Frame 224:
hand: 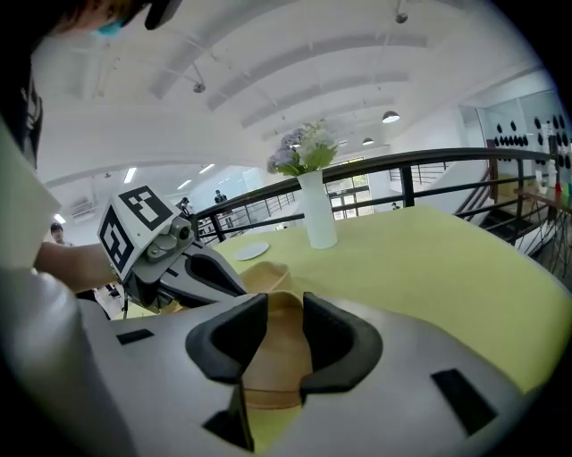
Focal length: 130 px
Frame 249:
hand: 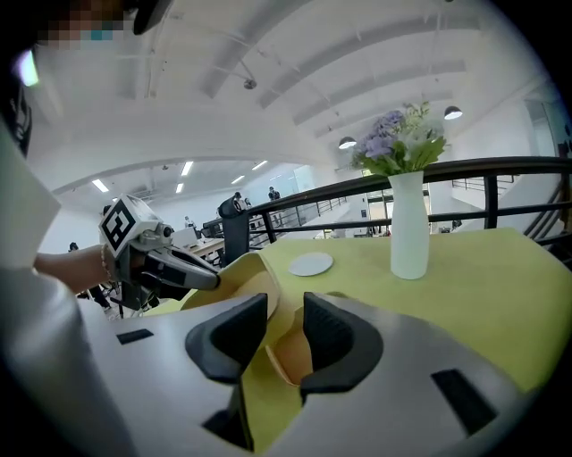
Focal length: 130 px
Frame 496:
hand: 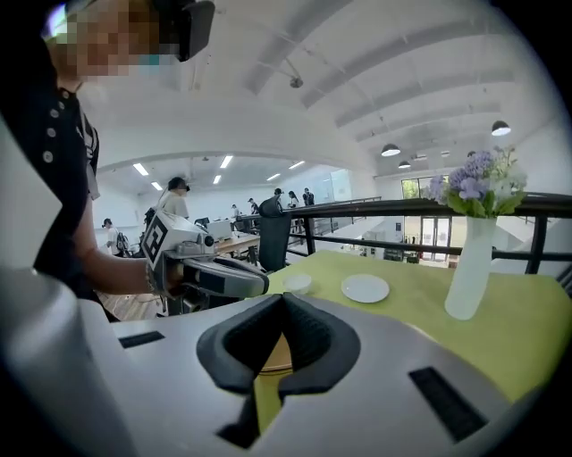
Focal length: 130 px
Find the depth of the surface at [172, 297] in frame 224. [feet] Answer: Its depth is about 0.4 feet.
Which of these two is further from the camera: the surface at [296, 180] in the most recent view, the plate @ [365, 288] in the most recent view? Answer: The surface at [296, 180] in the most recent view is deeper.
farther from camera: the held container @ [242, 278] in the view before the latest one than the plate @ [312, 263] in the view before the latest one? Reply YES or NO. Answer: NO.
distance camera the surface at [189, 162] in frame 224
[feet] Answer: The depth is 7.9 feet.
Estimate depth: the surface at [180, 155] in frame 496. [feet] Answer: Roughly 5.8 feet from the viewpoint.
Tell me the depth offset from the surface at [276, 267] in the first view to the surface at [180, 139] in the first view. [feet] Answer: About 5.8 feet further away.
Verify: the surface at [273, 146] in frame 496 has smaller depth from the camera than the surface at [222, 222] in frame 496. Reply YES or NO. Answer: NO.
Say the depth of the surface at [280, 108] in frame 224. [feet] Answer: 11.1 feet, roughly.
